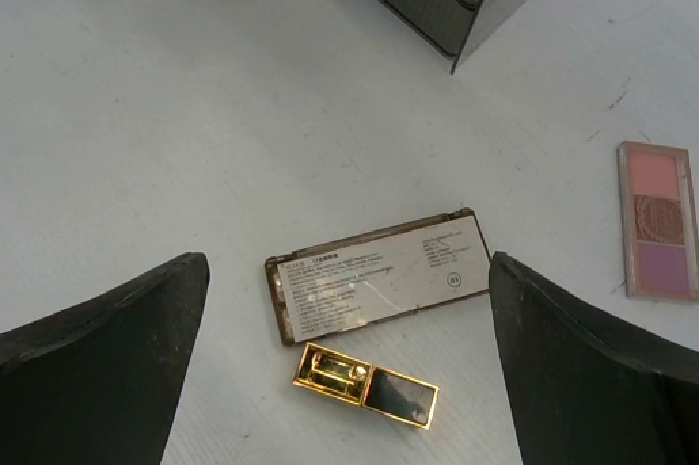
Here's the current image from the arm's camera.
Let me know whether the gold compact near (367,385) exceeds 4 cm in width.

No.

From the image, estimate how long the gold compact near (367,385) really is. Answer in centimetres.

I make the gold compact near (367,385) about 7 cm.

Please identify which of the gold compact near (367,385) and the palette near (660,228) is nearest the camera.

The nearer one is the gold compact.

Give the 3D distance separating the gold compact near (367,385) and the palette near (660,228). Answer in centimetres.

Estimated: 21 cm.

